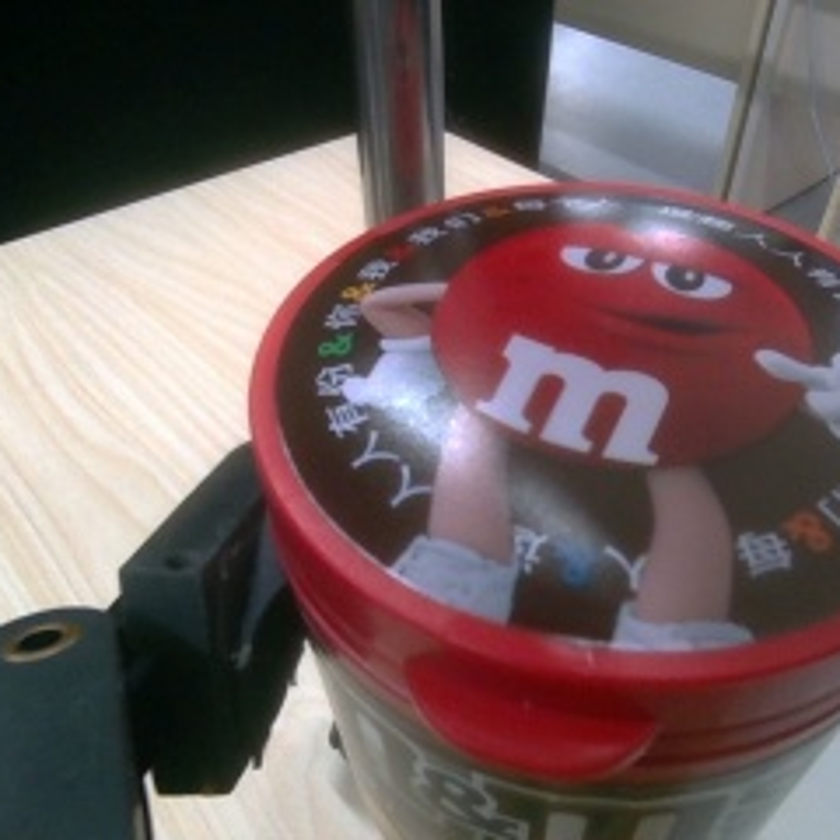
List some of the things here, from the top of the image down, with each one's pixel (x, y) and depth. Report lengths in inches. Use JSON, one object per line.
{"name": "metal pole", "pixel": [400, 131], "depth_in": 4.2}
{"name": "metal pole", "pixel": [736, 138], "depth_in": 67.4}

